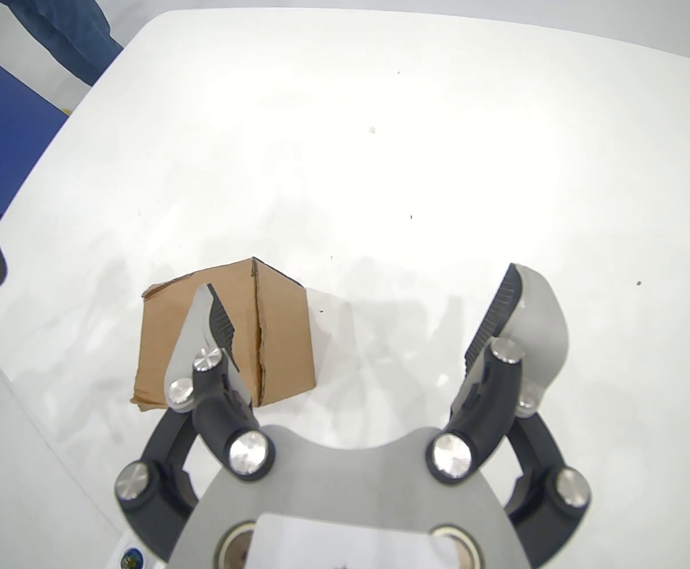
Operator: Determine whether the carton seen at [282, 327] is positioned at a distance of less than 5 in from the camera.
Robot: no
Operator: Depth difference? pixel [176, 203] vs. pixel [502, 323].
Robot: Approximately 8.6 in.
Operator: Let me know the depth of pixel [556, 245].
Robot: It's roughly 8.1 in from the lens.
Operator: What's the distance between the carton seen at [282, 327] and pixel [176, 203]?
Robot: Best guess: 8.9 in.
Operator: How far is pixel [118, 19] from me, looking through this camera?
Robot: It's about 76.9 in away.
Operator: How far does pixel [306, 95] lie from the point of view of this shot?
Robot: Depth: 12.0 in.
Operator: Measured from the camera, is pixel [480, 408] farther than pixel [585, 5]?
Robot: no
